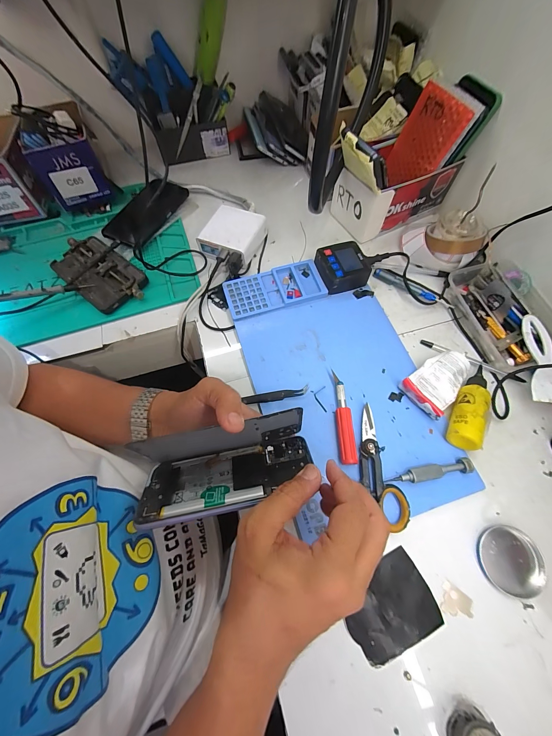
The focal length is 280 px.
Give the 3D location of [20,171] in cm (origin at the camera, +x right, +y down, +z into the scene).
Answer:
(-42.3, -32.4, 47.1)

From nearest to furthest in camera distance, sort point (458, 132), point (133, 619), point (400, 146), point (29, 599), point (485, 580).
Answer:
1. point (29, 599)
2. point (133, 619)
3. point (485, 580)
4. point (458, 132)
5. point (400, 146)

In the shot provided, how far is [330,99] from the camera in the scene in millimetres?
282

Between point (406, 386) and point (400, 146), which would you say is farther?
point (400, 146)

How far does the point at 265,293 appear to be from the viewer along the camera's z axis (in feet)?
1.438

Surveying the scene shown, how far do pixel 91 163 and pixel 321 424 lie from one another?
56.1cm

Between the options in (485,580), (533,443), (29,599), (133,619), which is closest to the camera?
(29,599)

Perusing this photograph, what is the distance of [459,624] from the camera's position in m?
0.287

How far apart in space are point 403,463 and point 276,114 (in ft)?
2.371

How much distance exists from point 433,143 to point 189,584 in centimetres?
66.3

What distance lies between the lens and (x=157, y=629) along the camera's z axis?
24.8 cm

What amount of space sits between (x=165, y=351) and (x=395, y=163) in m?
0.496

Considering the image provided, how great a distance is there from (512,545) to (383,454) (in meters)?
0.163

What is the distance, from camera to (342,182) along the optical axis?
1.523 feet

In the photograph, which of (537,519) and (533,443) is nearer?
(537,519)

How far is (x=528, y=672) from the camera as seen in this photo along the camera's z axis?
0.897ft

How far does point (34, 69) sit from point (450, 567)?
2.751ft

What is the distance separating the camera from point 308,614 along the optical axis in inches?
6.99

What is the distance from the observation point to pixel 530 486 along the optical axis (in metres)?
0.342

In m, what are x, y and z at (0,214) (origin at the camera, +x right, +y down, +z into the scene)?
(-0.478, -0.266, 0.494)

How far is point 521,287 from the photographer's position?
0.420m

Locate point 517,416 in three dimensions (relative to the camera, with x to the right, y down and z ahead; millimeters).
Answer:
(318, 64, 374)

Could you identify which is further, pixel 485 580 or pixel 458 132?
pixel 458 132
